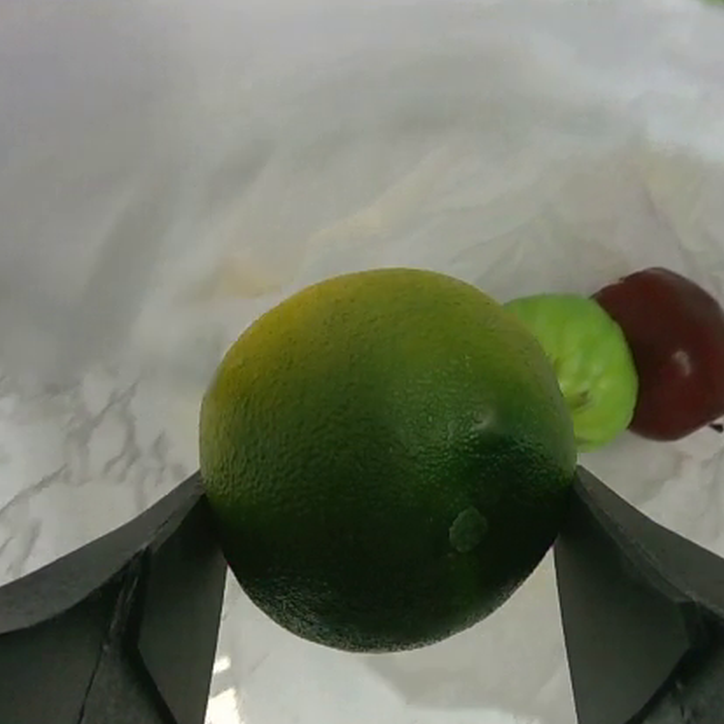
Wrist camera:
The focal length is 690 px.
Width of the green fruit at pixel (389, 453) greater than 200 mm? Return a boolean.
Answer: false
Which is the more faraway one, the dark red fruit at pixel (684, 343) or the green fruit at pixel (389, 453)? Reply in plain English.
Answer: The dark red fruit sits farther back.
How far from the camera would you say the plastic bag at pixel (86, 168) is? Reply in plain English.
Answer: Its depth is about 255 mm.
